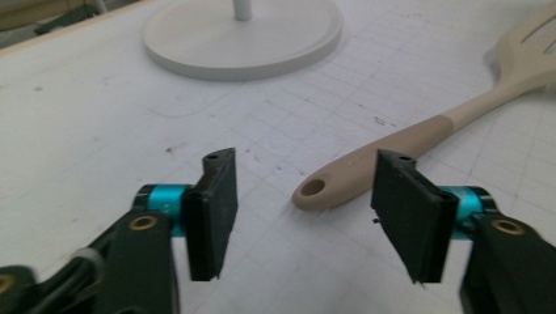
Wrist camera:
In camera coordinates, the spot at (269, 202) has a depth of 160 millimetres.
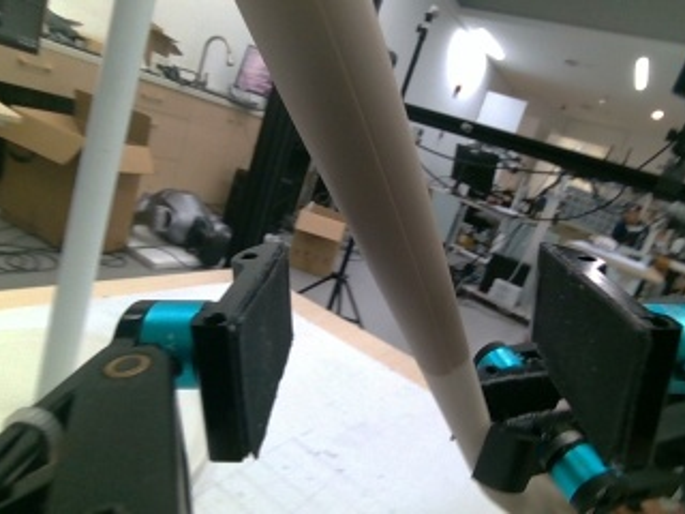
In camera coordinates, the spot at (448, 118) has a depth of 1078 millimetres.
